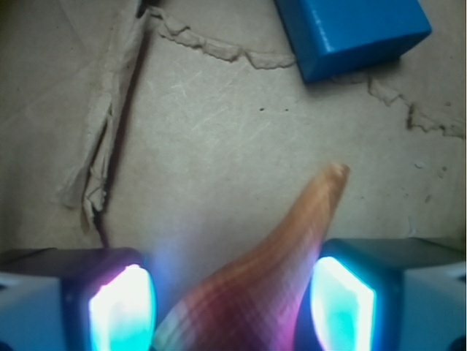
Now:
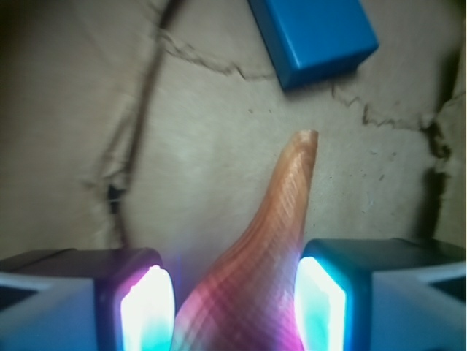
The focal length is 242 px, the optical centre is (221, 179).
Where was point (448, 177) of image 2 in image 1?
out of view
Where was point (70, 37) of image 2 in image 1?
[45, 21]
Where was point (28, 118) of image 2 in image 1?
out of view
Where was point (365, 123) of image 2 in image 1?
[409, 127]
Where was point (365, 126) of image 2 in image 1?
[410, 131]
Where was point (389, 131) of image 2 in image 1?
[438, 140]
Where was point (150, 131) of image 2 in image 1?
[135, 134]
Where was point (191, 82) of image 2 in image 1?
[187, 73]
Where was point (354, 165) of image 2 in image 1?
[393, 182]
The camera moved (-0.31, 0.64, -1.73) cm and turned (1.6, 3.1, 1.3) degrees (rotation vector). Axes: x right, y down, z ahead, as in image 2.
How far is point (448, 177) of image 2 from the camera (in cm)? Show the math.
Match in image 1: out of view, so can't triangulate
Depth: about 7.8 cm
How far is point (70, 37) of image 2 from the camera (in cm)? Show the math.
Match in image 1: (45, 21)
Lens distortion: too large to triangulate
Depth: about 8.1 cm
